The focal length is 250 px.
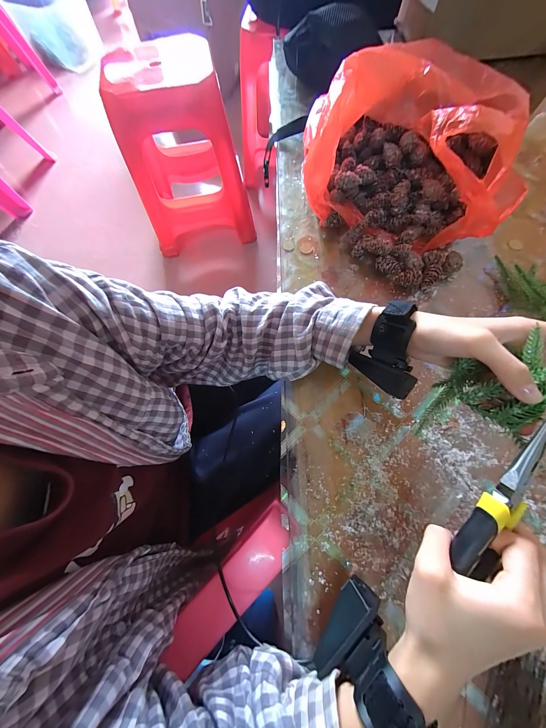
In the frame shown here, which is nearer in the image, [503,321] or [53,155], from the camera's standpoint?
[503,321]

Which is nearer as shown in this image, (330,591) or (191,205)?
(330,591)

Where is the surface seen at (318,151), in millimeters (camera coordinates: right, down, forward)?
(62, -293, 339)

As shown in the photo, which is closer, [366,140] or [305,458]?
[305,458]

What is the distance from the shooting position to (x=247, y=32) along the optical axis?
820 millimetres

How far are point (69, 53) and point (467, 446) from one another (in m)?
2.73

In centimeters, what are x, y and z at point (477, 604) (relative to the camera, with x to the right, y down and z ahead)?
(12.9, 15.2, 15.5)

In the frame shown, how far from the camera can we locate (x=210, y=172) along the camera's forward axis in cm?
104.0

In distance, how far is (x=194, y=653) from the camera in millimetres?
269

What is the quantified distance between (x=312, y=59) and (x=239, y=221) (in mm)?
565

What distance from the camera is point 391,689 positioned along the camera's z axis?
0.16 meters

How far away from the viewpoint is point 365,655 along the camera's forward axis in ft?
0.62

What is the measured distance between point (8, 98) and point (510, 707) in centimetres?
319.2

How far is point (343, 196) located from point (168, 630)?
0.58 metres

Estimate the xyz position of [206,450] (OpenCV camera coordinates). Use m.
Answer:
(-0.107, 0.140, 0.397)

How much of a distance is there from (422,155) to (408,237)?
0.12 metres

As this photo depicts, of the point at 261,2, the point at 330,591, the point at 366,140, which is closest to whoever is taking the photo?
the point at 330,591

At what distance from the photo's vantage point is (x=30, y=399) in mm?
173

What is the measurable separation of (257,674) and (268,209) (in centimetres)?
145.5

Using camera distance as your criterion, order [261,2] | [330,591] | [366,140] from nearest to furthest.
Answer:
[330,591], [366,140], [261,2]

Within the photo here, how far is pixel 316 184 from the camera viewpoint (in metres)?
0.37

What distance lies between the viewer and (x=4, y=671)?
135 millimetres

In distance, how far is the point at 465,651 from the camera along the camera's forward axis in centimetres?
15.6
